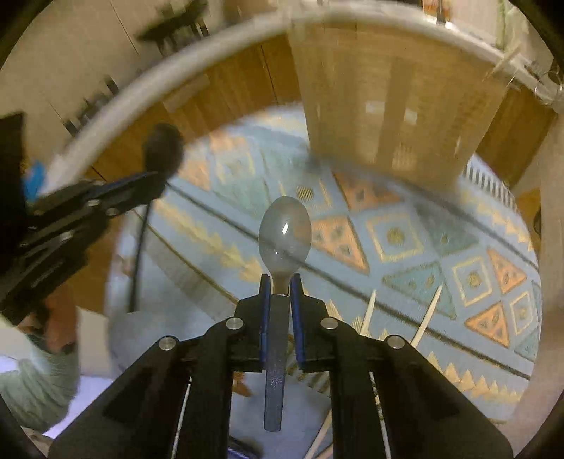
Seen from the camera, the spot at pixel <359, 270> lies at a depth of 18 cm.
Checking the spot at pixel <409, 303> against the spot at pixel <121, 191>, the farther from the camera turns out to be the spot at pixel <409, 303>.
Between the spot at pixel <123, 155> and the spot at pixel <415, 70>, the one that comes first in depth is the spot at pixel <415, 70>.
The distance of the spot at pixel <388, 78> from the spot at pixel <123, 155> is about 54 cm.
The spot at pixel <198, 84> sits 45 cm from the camera.
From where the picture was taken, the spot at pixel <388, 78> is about 12 cm away.
